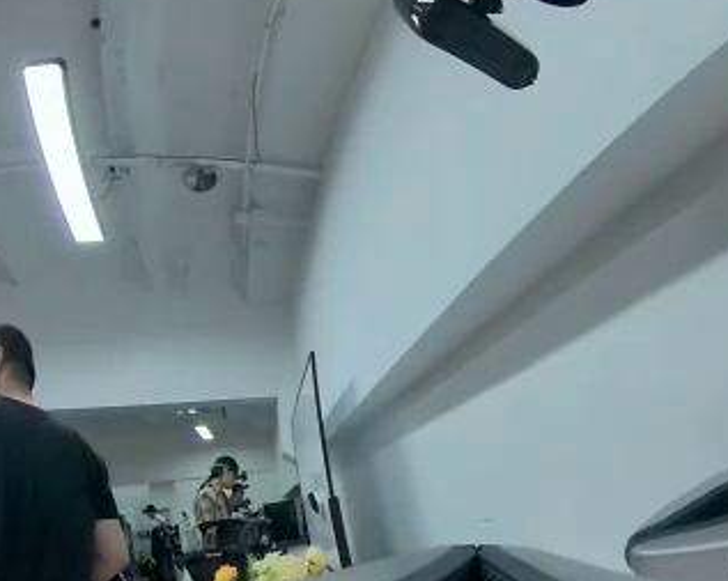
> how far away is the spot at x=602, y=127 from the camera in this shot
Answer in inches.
Somewhere near 15.3 inches.
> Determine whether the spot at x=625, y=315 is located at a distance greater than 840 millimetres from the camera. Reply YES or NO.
NO.
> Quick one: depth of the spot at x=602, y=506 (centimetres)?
Maybe 44.6 centimetres.
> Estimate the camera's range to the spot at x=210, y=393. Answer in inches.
About 117.2 inches.
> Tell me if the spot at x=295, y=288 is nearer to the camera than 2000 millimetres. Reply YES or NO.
NO.
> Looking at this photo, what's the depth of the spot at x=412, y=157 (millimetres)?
Around 999 millimetres.
